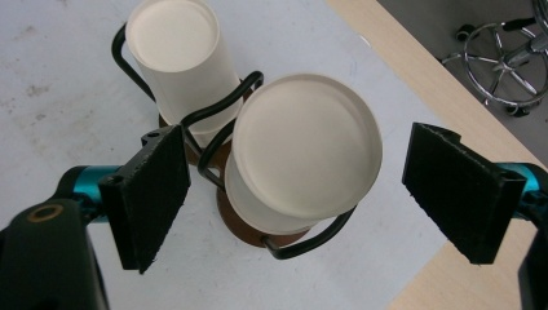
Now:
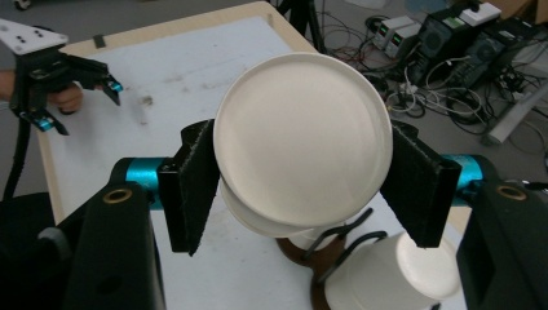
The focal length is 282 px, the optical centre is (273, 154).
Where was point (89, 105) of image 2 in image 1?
out of view
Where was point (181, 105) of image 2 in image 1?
out of view
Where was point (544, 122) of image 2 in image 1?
out of view
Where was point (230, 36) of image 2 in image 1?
out of view
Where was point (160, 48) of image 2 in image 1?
out of view
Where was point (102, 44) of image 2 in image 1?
out of view
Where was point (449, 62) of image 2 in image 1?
out of view
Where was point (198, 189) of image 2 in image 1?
on the gripper
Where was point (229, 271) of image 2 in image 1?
hidden
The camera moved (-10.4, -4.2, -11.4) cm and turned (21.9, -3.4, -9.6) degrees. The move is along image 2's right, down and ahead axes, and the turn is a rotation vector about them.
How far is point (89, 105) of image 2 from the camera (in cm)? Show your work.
Same point in image 1: out of view, so can't triangulate
Depth ≈ 51.1 cm
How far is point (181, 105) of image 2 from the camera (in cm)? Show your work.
Same point in image 1: out of view, so can't triangulate
Depth ≈ 53.1 cm
